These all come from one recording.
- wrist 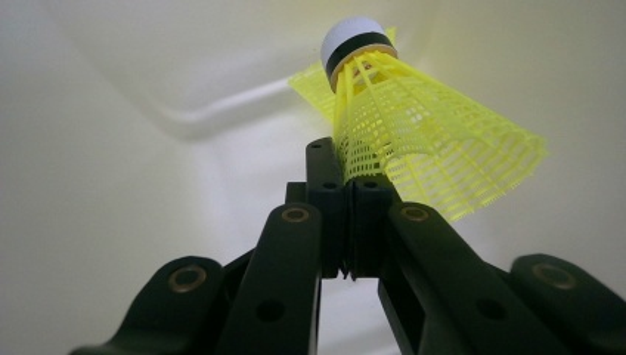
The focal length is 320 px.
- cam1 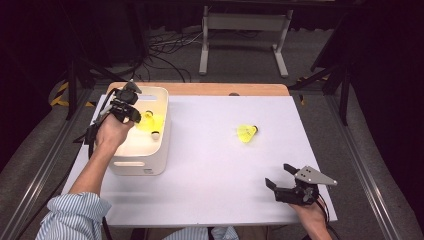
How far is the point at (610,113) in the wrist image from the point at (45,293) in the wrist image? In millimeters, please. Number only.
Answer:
398
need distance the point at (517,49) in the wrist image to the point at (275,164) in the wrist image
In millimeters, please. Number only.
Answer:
182
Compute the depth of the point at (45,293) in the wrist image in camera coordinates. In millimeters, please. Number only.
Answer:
213
